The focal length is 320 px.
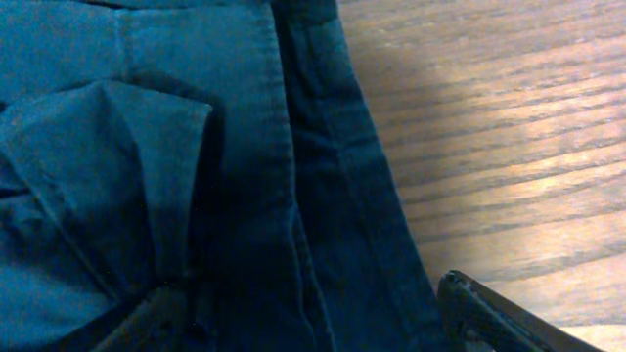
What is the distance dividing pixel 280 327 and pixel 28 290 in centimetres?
7.9

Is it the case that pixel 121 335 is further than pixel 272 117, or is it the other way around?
pixel 272 117

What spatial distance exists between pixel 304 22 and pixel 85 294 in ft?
0.37

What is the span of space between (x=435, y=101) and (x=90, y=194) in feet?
0.39

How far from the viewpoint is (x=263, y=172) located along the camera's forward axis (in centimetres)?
9.9

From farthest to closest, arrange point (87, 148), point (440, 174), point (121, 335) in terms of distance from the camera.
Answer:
point (440, 174)
point (87, 148)
point (121, 335)

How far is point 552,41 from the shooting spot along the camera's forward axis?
0.12m

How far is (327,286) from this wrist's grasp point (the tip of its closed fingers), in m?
0.01

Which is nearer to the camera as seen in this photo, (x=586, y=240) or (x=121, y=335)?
(x=121, y=335)

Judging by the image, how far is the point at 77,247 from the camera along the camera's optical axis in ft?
0.31

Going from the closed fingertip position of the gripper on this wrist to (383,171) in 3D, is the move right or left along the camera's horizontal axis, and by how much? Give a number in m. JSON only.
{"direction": "right", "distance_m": 0.024}

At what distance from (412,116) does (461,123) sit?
0.059 ft

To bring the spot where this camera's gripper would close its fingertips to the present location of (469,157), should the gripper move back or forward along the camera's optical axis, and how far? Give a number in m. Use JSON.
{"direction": "forward", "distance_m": 0.019}

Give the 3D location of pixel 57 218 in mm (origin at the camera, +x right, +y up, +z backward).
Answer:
(-76, -12, -93)

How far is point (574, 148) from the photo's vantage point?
0.12 m

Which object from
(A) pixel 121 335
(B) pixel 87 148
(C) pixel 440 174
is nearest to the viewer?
(A) pixel 121 335

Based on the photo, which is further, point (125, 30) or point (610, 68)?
point (610, 68)

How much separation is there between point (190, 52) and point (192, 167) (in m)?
0.04

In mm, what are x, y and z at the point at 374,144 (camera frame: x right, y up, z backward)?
(20, 11, -108)

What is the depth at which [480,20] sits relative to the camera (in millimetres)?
118

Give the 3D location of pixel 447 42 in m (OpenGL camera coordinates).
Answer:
(0.049, 0.050, -0.117)

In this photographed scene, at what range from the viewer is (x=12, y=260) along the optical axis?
96 millimetres

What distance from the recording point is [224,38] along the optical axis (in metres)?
0.10

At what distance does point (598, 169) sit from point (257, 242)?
0.409ft

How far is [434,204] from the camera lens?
11.3cm

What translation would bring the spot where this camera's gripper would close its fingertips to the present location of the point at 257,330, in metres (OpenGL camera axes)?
(-0.017, -0.015, -0.004)

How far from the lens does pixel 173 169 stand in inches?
3.72
